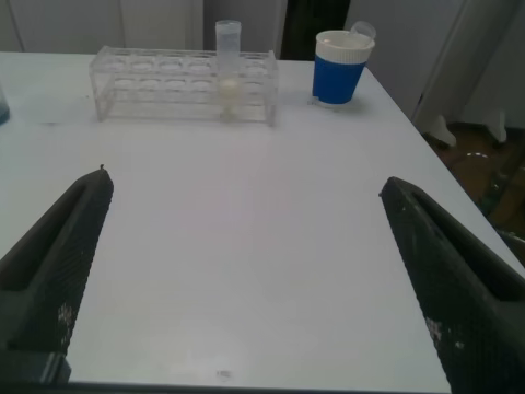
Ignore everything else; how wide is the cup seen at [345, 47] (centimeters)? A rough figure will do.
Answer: 7 centimeters
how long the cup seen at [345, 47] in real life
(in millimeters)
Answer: 101 millimeters
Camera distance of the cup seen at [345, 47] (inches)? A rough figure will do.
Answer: 20 inches
